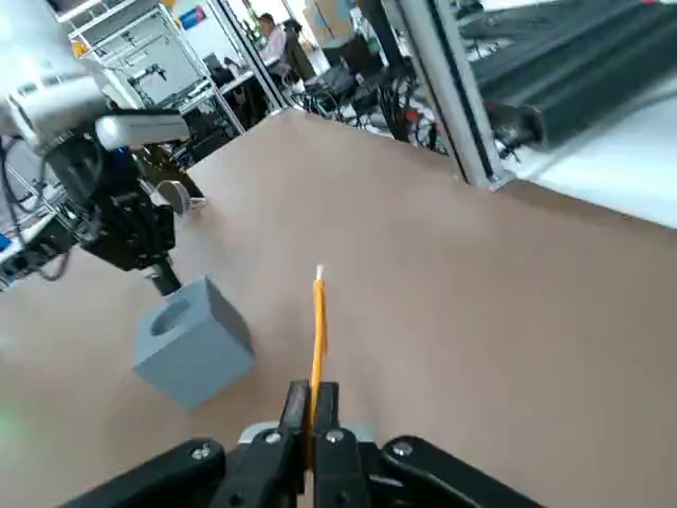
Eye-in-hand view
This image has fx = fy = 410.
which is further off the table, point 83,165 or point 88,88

point 88,88

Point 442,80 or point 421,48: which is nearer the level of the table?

point 442,80

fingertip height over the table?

approx. 5.5 inches

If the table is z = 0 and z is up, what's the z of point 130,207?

approx. 7.0 inches

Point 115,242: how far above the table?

approx. 6.5 inches

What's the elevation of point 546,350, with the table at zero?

approx. 0.0 inches

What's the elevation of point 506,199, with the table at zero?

approx. 0.0 inches

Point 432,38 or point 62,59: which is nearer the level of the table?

point 432,38

